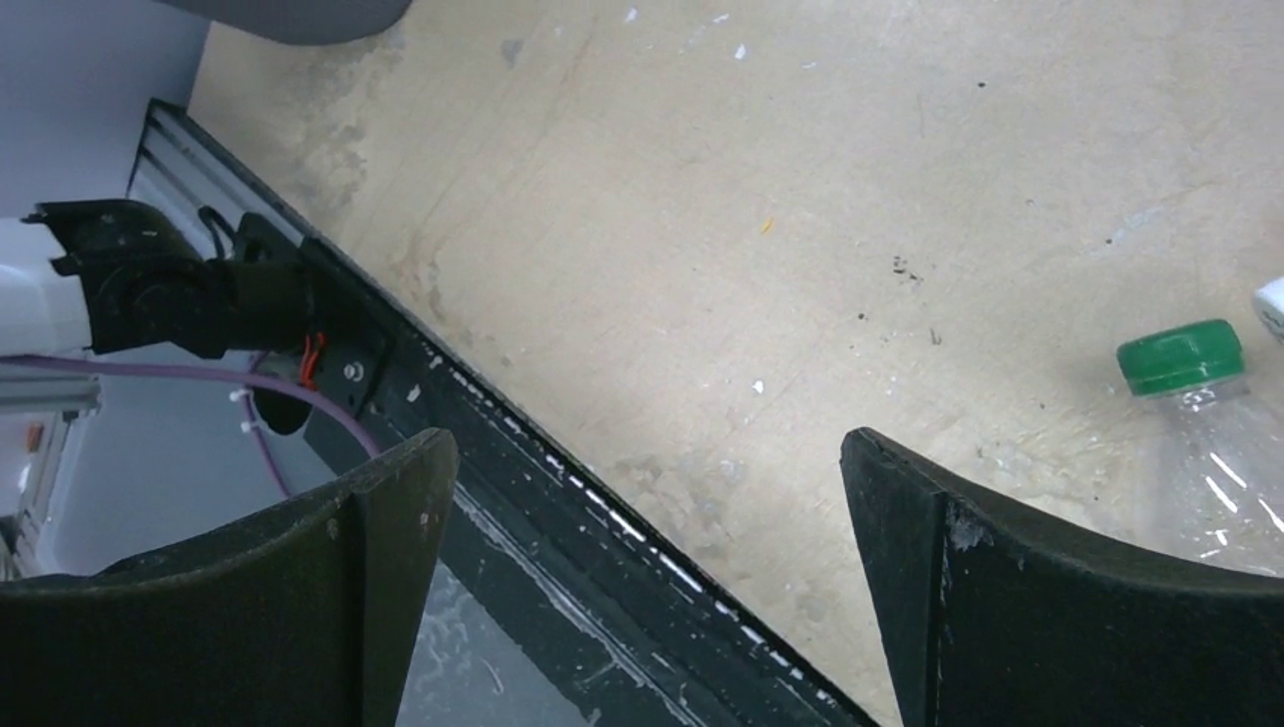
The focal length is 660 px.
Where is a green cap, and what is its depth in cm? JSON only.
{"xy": [1183, 356], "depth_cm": 20.3}
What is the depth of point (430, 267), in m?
0.432
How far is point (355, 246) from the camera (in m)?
0.469
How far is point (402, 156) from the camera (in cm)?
44.2
